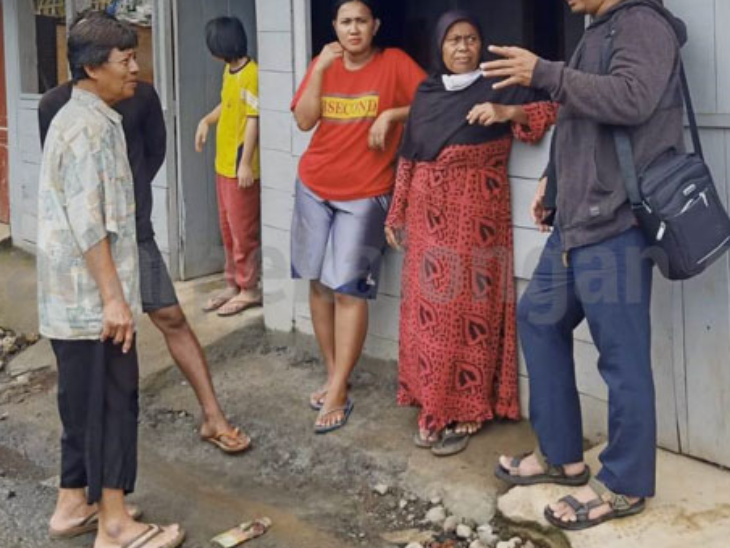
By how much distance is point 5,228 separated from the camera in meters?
9.77

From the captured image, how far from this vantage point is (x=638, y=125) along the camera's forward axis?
351 centimetres

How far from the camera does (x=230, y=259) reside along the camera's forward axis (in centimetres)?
694

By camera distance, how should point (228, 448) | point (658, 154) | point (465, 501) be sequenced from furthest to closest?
1. point (228, 448)
2. point (465, 501)
3. point (658, 154)

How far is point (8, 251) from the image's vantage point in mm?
9476

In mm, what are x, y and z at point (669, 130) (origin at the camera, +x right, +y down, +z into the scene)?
(997, -471, 3570)

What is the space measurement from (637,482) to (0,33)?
7.95m

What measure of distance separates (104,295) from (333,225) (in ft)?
5.38

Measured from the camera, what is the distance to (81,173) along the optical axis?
3.74 meters

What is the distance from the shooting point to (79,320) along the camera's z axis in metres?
3.84

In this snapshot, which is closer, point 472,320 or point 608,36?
point 608,36

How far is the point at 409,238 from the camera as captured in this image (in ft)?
15.9

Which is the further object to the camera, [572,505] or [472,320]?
[472,320]

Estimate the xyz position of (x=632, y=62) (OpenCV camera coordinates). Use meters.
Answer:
(0.85, -0.67, 3.45)

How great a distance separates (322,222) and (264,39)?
1.52m

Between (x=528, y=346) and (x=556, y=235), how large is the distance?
0.42 m

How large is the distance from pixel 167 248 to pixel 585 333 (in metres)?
3.63

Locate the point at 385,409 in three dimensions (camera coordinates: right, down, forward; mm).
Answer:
(98, 654, 5308)

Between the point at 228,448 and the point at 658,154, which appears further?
the point at 228,448

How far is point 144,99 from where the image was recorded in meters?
4.60

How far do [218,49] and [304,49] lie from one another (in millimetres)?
739

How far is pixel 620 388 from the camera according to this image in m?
3.66

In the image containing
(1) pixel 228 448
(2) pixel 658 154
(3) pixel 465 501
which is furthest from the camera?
(1) pixel 228 448
